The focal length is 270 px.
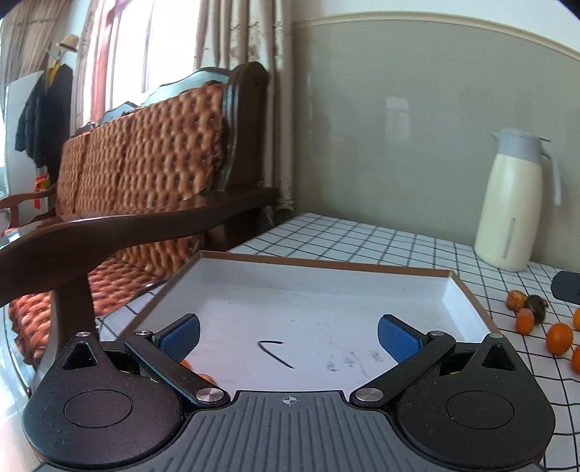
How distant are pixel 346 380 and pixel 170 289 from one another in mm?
194

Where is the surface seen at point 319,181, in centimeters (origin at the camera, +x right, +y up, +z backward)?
(7.8, 14.3, -70.4)

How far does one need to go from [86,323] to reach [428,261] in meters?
0.569

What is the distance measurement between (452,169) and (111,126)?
3.897ft

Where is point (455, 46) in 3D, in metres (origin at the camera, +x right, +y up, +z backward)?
(0.384, 0.451, -0.428)

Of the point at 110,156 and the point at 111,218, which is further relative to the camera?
the point at 110,156

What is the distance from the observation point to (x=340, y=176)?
0.672 meters

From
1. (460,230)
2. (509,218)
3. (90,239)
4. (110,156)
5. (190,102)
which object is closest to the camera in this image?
(90,239)

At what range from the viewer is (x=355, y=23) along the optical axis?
52.7 centimetres

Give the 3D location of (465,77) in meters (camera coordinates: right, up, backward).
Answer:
(0.397, 0.368, -0.444)

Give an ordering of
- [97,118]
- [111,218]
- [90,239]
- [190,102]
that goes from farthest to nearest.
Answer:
[97,118] → [190,102] → [111,218] → [90,239]

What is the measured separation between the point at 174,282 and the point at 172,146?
20.33 inches

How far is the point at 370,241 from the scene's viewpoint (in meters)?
0.522

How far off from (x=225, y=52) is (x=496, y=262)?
33.33 inches

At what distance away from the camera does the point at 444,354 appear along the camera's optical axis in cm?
7.4

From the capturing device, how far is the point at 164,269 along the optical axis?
2.212 feet

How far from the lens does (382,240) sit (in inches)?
20.83

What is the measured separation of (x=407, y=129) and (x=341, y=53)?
0.259m

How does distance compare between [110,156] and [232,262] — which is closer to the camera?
[232,262]

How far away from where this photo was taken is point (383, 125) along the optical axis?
22.95 inches

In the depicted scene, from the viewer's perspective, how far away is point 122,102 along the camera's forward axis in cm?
128.2

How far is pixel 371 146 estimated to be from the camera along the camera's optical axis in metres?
0.612
